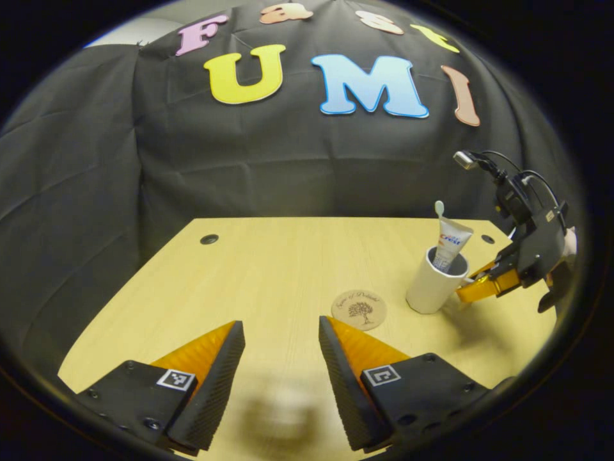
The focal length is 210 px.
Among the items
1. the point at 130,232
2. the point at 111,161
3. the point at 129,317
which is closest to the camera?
the point at 129,317

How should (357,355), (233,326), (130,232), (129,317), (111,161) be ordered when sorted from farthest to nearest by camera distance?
(130,232)
(111,161)
(129,317)
(233,326)
(357,355)

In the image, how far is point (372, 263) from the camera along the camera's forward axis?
17.25 inches

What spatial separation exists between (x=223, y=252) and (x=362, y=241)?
0.363 metres

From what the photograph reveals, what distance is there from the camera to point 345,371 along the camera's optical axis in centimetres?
7.5

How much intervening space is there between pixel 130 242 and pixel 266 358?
985 millimetres

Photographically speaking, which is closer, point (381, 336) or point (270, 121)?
point (381, 336)

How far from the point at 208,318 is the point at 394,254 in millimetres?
434

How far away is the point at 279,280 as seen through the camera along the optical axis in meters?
0.393

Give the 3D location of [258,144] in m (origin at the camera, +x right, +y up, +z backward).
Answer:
(-0.164, 0.355, -0.664)

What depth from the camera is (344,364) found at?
0.266ft

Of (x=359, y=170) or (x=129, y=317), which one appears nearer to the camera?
(x=129, y=317)

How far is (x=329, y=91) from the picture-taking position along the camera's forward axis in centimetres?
54.9

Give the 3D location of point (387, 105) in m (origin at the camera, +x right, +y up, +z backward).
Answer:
(0.301, 0.485, -0.546)

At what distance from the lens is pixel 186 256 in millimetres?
471

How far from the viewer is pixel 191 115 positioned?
605 mm

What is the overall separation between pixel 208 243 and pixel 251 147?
0.422 m

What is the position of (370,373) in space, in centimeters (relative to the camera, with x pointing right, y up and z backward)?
(3.1, -6.9, -6.5)

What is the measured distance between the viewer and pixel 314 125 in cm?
62.0

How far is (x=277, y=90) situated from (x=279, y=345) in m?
0.812

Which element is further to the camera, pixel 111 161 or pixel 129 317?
pixel 111 161

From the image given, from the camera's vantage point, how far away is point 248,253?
48.4 cm

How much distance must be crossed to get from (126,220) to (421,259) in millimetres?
1190
